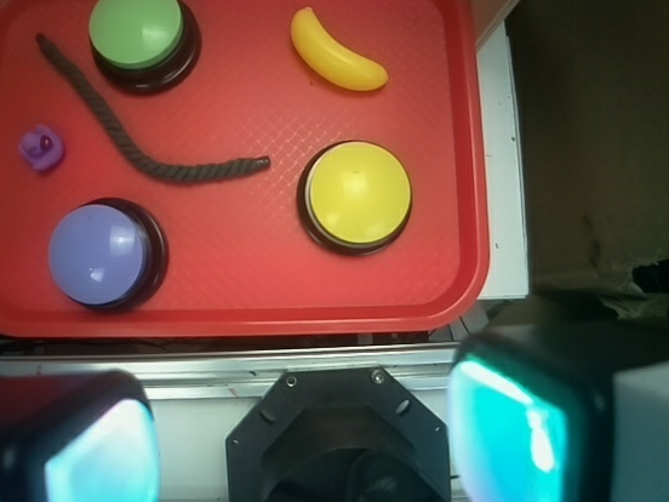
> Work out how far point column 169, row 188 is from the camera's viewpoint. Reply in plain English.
It's 0.301 metres away.
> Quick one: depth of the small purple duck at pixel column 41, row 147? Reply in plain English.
The small purple duck at pixel column 41, row 147 sits about 0.281 metres away.
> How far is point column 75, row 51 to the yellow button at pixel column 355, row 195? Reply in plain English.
Somewhere around 0.259 metres.
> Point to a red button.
I don't see any red button in this image.
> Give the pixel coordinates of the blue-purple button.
column 104, row 254
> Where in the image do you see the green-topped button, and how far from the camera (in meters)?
column 144, row 33, 0.273 metres
